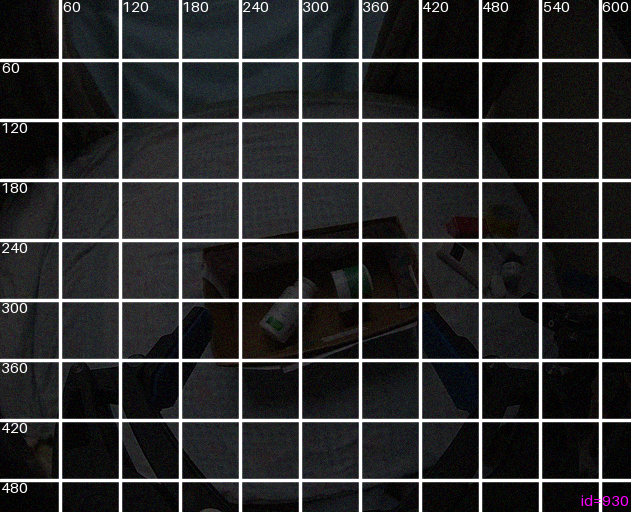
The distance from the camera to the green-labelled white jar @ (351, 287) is 0.346 metres.
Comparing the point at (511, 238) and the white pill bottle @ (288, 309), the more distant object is the point at (511, 238).
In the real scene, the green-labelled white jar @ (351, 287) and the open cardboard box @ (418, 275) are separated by 0.102 metres, point to point.
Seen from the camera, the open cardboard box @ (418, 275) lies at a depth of 0.337 metres.
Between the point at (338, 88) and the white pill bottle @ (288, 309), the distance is 0.859 metres.
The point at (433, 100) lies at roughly 0.751 metres from the camera.
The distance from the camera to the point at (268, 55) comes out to 0.635 metres.
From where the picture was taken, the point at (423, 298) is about 0.331 metres away.
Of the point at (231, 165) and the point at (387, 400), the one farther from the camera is the point at (231, 165).
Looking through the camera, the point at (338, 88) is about 0.811 metres away.
